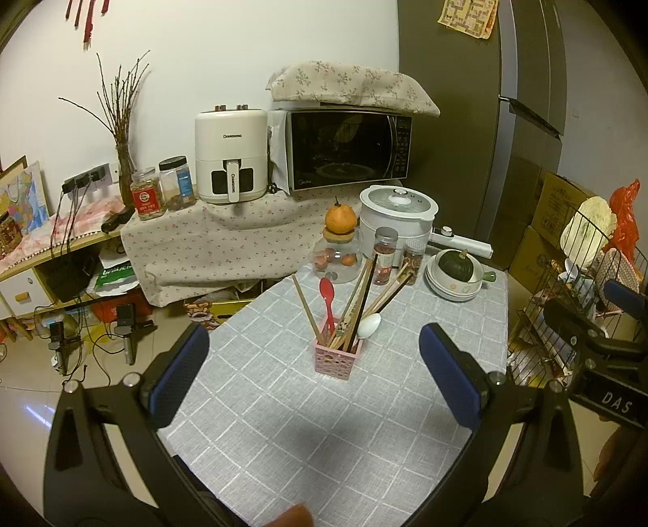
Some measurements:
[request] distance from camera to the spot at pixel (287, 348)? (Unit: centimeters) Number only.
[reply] 52.2
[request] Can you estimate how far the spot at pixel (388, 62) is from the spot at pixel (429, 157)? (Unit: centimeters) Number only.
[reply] 63.0
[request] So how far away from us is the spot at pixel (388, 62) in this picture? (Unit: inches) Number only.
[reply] 41.5
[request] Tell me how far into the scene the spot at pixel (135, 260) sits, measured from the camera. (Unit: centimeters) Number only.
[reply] 78.4
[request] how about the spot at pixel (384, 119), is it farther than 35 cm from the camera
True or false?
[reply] true
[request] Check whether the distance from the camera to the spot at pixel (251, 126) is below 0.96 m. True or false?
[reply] true
